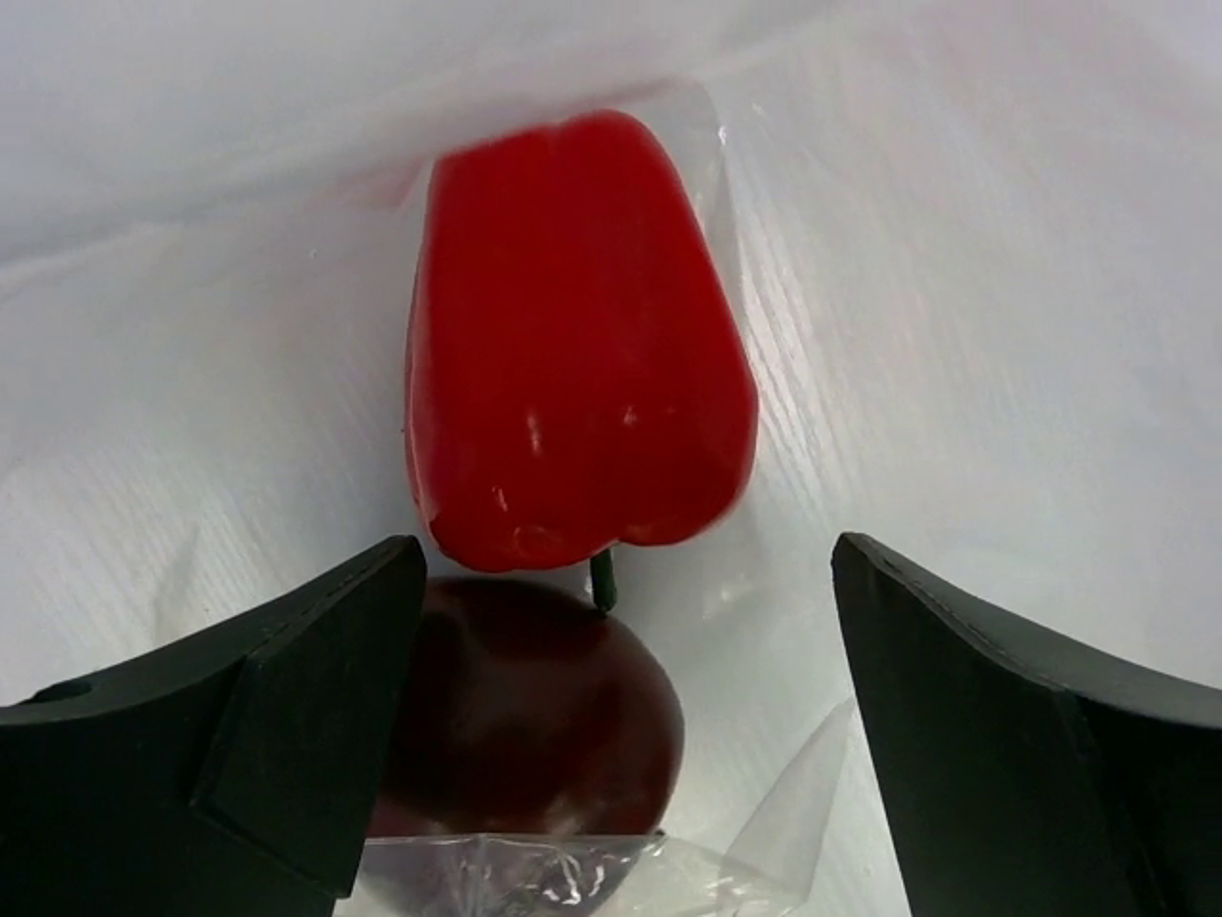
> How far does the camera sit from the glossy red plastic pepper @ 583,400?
0.128 metres, roughly.
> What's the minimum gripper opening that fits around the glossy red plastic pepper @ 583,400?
Somewhere near 0.062 metres.
